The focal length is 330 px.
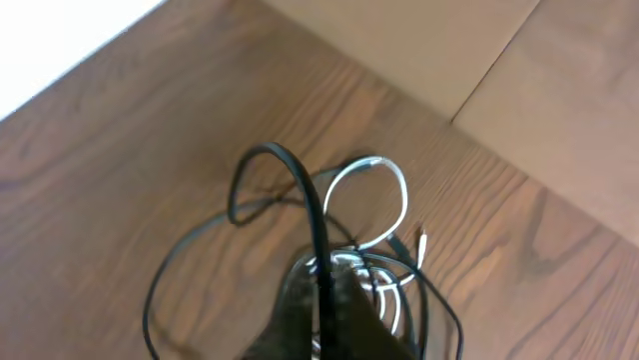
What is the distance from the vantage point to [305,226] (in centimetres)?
34.1

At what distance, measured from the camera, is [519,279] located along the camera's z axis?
322 mm

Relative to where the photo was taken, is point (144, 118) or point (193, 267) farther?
point (144, 118)

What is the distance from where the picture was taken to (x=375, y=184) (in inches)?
14.09

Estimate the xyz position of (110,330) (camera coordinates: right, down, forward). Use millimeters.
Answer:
(-194, 143, 302)

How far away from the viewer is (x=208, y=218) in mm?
343

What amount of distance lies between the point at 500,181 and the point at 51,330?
480 mm

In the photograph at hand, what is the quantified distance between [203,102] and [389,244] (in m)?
0.276

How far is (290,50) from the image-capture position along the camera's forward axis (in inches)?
16.85

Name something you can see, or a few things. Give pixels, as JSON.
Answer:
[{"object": "black cable", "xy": [300, 180]}, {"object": "white cable", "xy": [403, 193]}]

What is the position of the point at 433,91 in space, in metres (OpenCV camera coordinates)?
(0.134, -0.100, 0.370)

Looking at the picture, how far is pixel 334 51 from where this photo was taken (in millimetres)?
427

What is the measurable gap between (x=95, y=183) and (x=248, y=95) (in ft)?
0.652

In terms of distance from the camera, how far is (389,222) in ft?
1.124

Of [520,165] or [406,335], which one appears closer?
[406,335]

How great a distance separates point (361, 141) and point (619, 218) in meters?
0.272

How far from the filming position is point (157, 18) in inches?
17.63

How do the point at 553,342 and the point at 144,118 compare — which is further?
the point at 144,118
